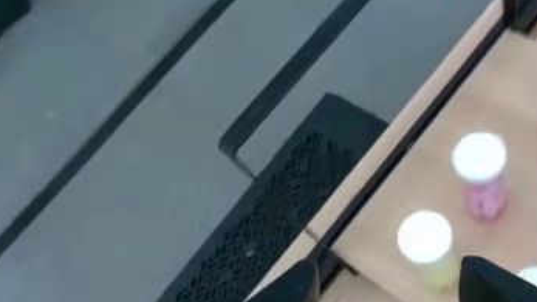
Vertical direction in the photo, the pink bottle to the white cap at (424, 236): down.
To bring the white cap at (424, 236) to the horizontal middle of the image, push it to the left.
